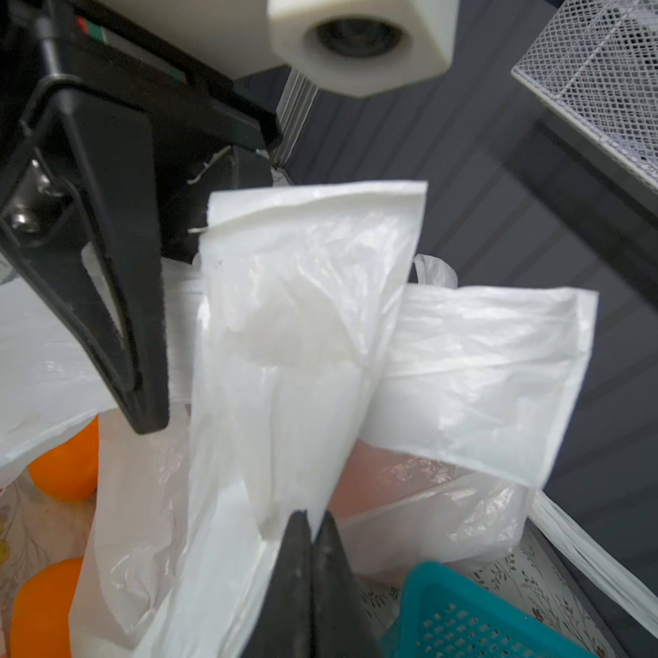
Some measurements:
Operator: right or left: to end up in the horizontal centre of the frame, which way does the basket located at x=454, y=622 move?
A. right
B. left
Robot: B.
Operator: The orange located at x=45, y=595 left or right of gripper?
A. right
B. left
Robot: B.
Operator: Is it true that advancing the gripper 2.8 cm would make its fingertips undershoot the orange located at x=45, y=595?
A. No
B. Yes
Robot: B.
